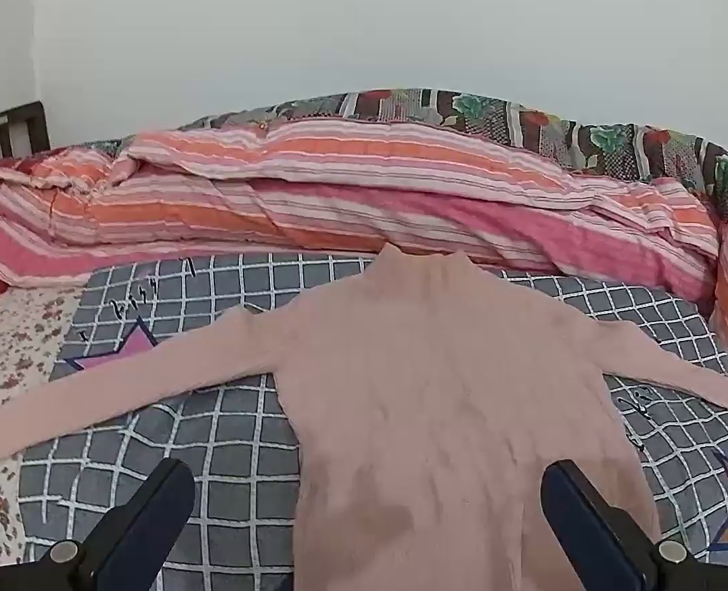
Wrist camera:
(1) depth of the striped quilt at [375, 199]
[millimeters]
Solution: 621
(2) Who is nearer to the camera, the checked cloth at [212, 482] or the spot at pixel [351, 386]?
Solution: checked cloth at [212, 482]
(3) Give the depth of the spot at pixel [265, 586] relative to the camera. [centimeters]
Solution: 24.6
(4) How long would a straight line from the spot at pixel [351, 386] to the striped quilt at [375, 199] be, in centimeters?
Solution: 32.0
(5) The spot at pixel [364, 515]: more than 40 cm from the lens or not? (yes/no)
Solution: no
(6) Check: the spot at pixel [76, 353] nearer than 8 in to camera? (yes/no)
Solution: no
